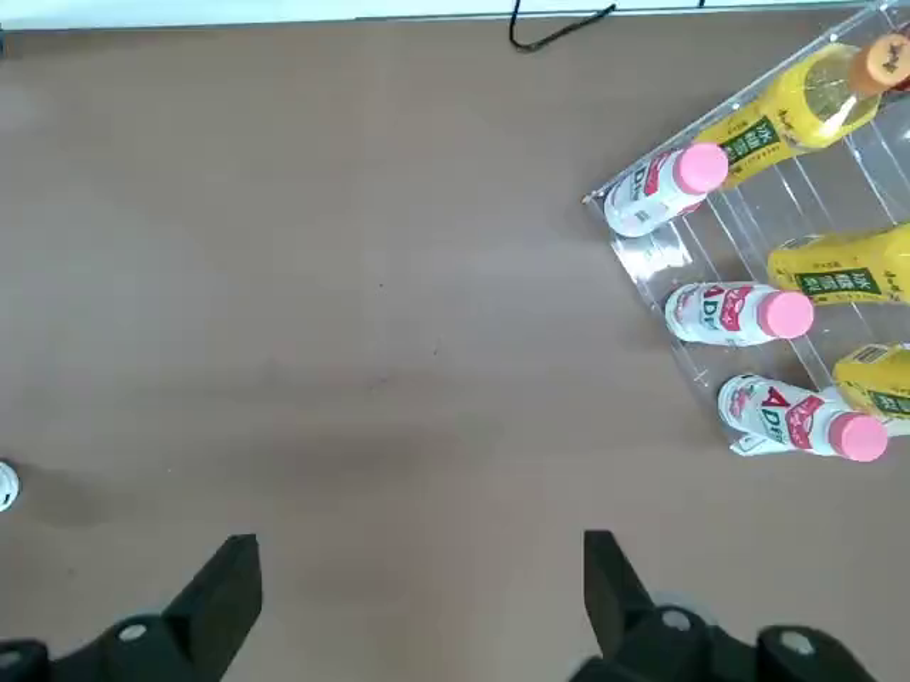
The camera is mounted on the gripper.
[INFO] grip width for the pink cap located at (700, 169): 4 cm
